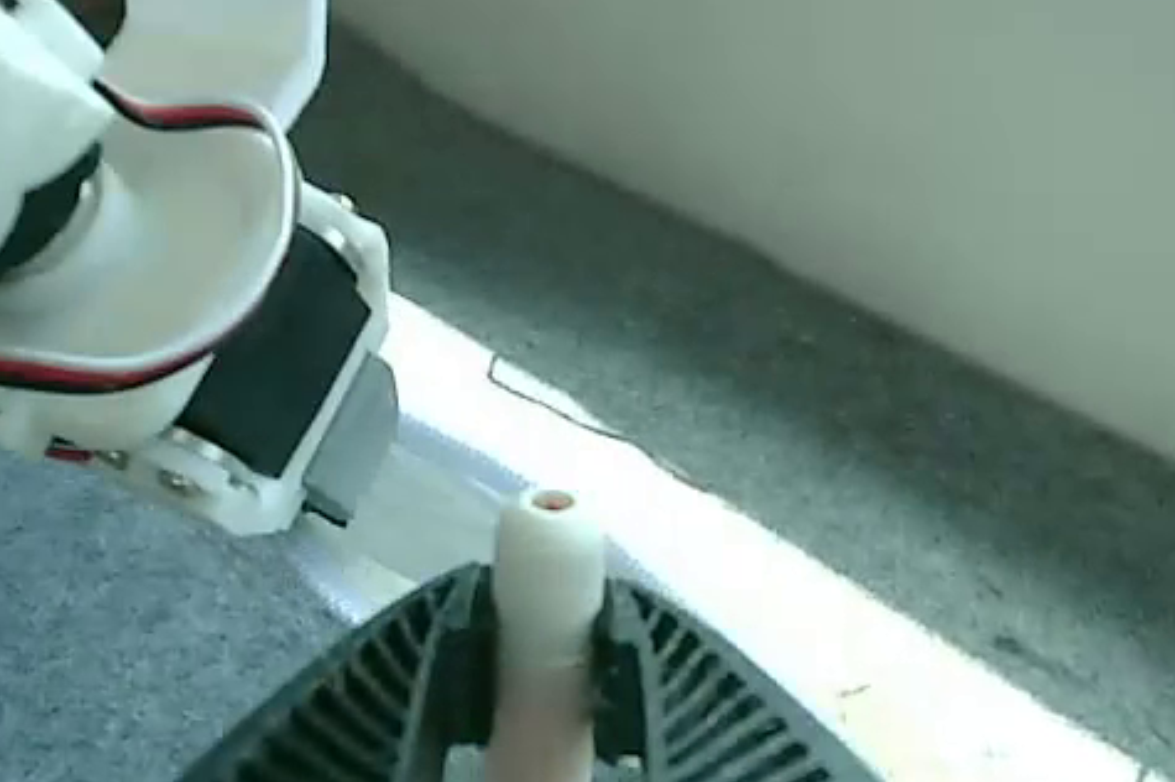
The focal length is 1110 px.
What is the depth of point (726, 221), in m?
0.596
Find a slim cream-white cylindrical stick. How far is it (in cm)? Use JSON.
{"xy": [545, 543], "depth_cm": 11.9}
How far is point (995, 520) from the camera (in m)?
0.458
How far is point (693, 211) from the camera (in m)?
0.609
